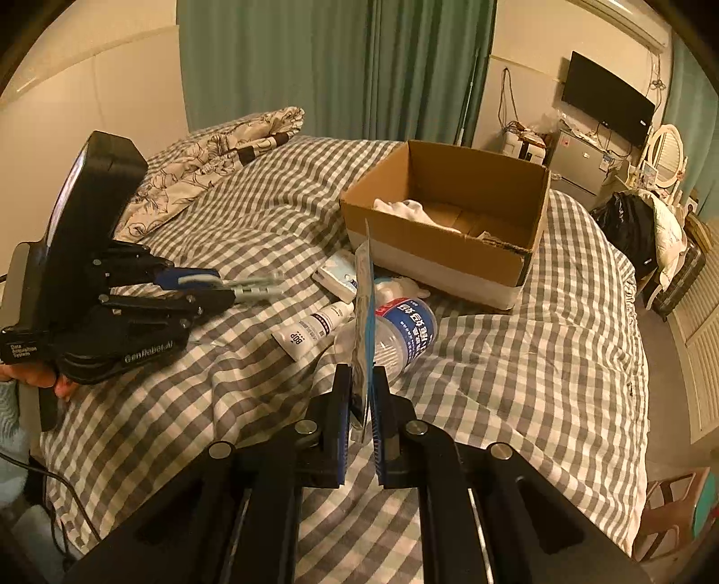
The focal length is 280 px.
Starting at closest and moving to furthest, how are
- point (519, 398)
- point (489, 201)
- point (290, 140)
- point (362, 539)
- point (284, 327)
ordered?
point (362, 539), point (519, 398), point (284, 327), point (489, 201), point (290, 140)

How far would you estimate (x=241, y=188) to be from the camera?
440 millimetres

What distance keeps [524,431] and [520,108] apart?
2.11 m

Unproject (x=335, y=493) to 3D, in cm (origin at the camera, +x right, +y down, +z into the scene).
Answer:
(-1.4, 11.5, 13.6)

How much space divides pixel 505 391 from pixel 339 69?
6.596 ft

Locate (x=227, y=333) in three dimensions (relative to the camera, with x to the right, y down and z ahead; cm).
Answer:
(-10.8, 2.6, 20.8)

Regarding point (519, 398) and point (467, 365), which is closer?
point (519, 398)

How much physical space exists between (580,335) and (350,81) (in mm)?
2125

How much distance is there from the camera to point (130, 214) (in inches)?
15.22

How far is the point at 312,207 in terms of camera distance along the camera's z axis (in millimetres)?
381

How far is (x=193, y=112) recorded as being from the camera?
28.74 inches

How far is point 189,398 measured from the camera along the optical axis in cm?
15.6

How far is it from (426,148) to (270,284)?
0.30 m

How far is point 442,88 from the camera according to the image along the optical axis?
5.054 feet

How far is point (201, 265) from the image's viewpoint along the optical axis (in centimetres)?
26.0

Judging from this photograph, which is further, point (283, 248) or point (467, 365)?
point (283, 248)

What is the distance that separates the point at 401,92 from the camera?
1681 millimetres
